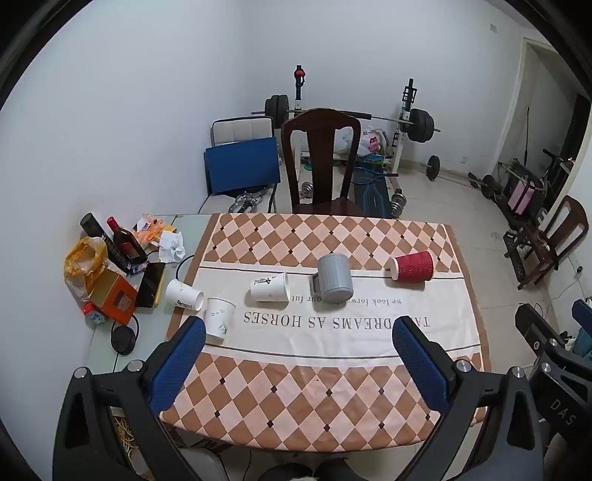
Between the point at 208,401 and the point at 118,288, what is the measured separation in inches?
14.51

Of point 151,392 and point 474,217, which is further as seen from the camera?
point 474,217

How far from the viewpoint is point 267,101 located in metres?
1.564

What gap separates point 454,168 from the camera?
2.151 m

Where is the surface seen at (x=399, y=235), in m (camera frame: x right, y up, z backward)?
(0.327, 0.047, -0.679)

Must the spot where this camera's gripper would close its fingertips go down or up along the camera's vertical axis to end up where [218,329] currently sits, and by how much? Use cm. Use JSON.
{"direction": "down", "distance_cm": 13.8}

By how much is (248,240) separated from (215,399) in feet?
1.494

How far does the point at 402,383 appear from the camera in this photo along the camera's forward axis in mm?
406

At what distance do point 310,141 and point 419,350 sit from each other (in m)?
1.104

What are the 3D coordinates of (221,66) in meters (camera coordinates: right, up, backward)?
(-0.493, 1.186, -1.045)

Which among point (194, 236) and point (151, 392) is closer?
point (151, 392)

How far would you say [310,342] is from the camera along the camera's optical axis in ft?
1.589

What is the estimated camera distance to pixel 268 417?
14.72 inches

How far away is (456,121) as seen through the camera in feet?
5.531

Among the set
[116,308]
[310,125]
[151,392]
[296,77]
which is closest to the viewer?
[151,392]

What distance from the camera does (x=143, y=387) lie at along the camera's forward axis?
0.183ft

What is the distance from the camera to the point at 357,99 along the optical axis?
5.667ft

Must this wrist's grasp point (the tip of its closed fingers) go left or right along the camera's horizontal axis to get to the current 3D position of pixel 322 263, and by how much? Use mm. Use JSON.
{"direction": "right", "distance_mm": 60}

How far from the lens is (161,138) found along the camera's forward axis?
2.395 ft

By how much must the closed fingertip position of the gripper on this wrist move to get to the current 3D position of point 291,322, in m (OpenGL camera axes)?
(-0.015, -0.135, -0.385)

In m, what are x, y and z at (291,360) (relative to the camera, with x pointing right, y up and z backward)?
(-0.013, -0.242, -0.457)

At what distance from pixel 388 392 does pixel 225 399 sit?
0.356m

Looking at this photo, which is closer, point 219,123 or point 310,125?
point 310,125

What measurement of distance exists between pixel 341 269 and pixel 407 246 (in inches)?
11.07

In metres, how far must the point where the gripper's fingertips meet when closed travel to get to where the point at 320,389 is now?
0.386

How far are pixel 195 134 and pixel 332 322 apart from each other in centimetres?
112.3

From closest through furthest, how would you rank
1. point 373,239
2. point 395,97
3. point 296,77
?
point 373,239
point 296,77
point 395,97
